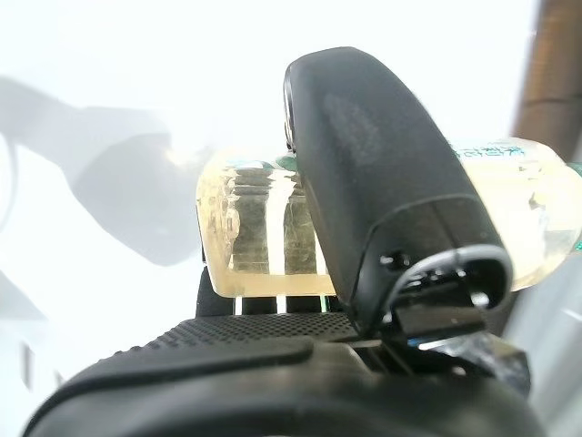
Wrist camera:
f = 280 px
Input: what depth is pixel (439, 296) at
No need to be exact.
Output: It's 5 cm away.
